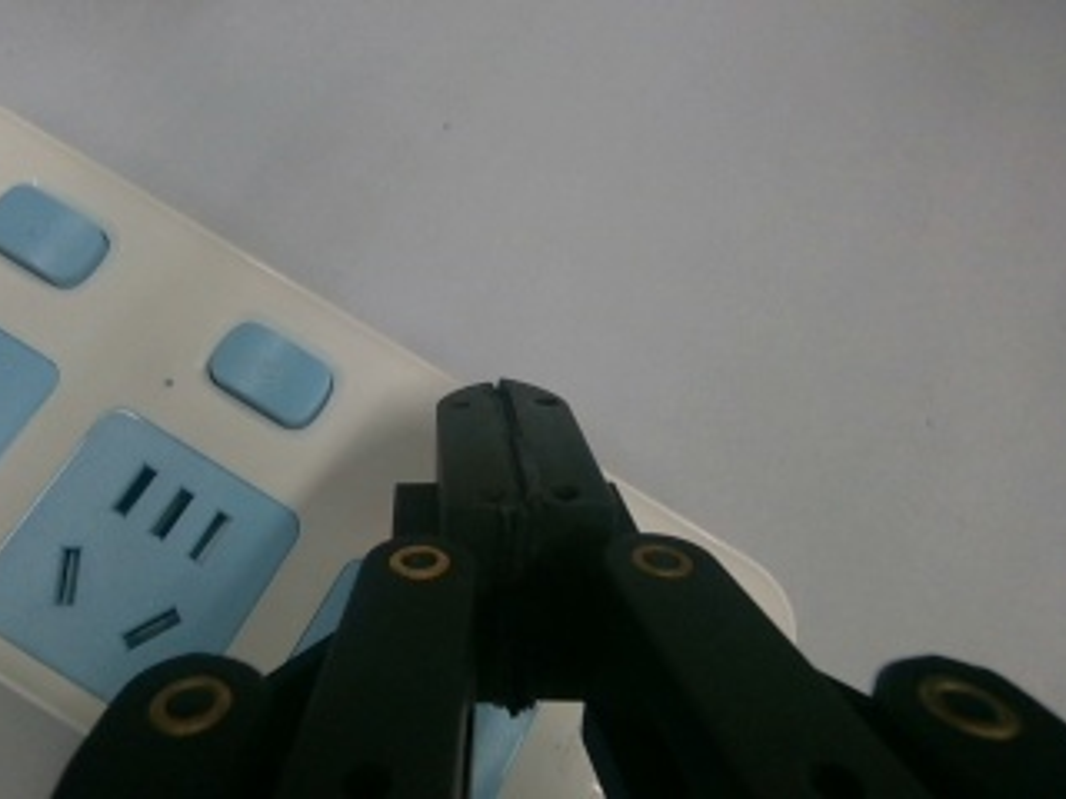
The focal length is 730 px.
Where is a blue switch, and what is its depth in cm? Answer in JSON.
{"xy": [34, 228], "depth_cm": 11.4}
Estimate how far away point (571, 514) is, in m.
0.078
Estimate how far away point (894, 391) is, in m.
0.160
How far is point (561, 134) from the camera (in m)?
0.167
